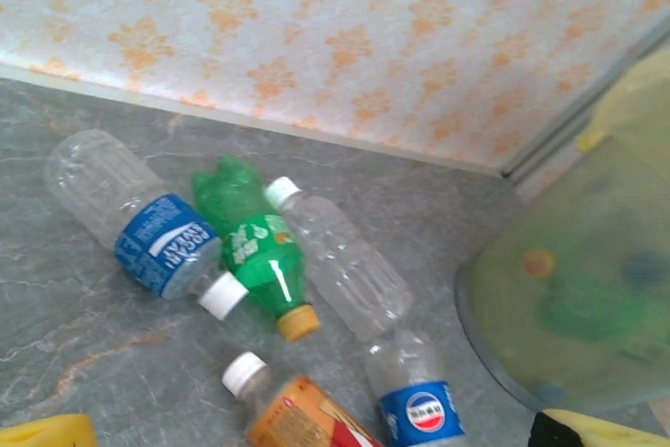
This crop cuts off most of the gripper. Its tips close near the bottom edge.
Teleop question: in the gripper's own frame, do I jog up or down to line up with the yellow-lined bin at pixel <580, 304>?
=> It's down in the gripper's frame.
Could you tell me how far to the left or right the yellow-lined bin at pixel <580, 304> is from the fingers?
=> From here, 22.9 cm to the right.
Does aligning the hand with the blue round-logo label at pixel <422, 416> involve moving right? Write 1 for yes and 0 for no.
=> 1
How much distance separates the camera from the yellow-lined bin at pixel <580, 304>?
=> Close to 37.2 cm.
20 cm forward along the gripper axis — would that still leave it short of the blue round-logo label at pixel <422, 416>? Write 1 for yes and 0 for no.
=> 0
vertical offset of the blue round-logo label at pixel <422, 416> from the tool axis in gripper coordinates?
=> Shift 16.1 cm down.
